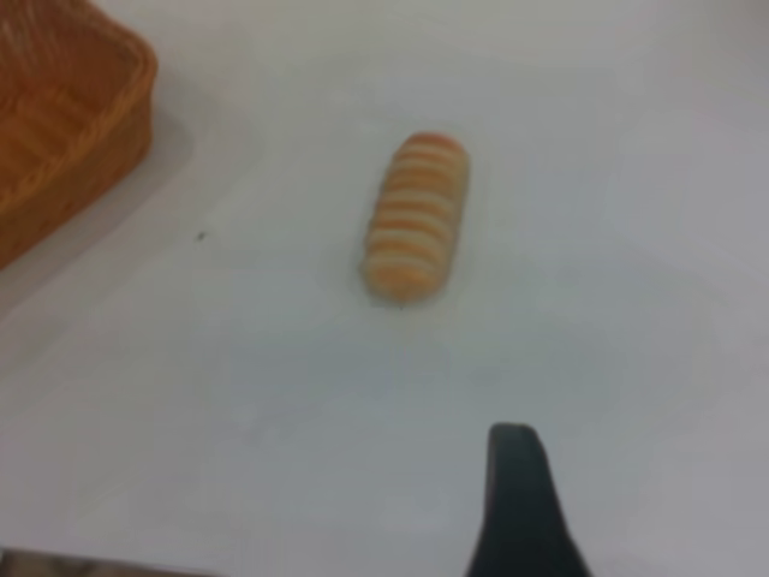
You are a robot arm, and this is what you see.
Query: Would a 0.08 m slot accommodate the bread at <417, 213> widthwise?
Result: yes
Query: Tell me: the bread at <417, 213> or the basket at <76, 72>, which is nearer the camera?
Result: the bread
